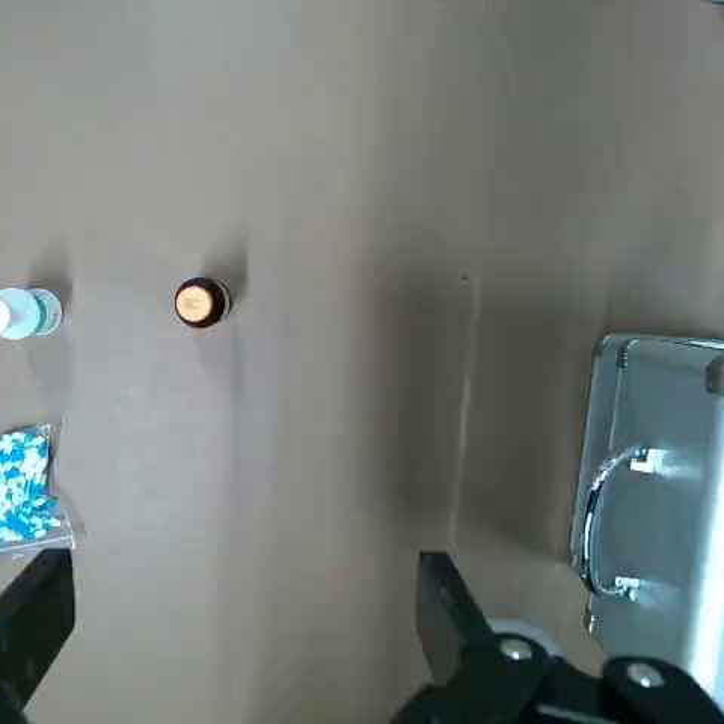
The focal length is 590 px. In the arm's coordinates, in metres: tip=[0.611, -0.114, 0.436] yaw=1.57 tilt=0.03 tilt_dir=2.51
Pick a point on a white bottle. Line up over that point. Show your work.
White bottle: pixel (14, 312)
Going straight down, the gripper lands at: (272, 375)
Offset right in the picture ≈ -0.219 m
Offset up in the picture ≈ 0.065 m
Picture right, in the arm's axes = (cos(yaw), sin(yaw)) = (cos(1.57), sin(1.57)) = (0.001, 1.000)
Picture up, in the arm's axes = (-sin(yaw), cos(yaw)) = (-1.000, 0.001)
Move = offset right × picture right + offset up × picture up = -0.219 × (0.001, 1.000) + 0.065 × (-1.000, 0.001) = (-0.065, -0.219) m
New position = tip + move = (0.611, -0.114) + (-0.065, -0.219) = (0.546, -0.333) m
Distance to move = √((-0.065)² + (-0.219)²) = 0.228 m
Lined up already (within 0.02 m)? 0.228 ≥ 0.02, so no
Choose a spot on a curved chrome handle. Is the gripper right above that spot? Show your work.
Curved chrome handle: pixel (625, 587)
Going straight down, the gripper lands at: (272, 375)
Offset right in the picture ≈ 0.255 m
Offset up in the picture ≈ -0.133 m
Picture right, in the arm's axes = (cos(yaw), sin(yaw)) = (cos(1.57), sin(1.57)) = (0.001, 1.000)
Picture up, in the arm's axes = (-sin(yaw), cos(yaw)) = (-1.000, 0.001)
Move = offset right × picture right + offset up × picture up = 0.255 × (0.001, 1.000) + (-0.133) × (-1.000, 0.001) = (0.133, 0.255) m
New position = tip + move = (0.611, -0.114) + (0.133, 0.255) = (0.744, 0.141) m
Distance to move = √(0.133² + 0.255²) = 0.288 m
Lined up (within 0.02 m)? 0.288 ≥ 0.02, so no
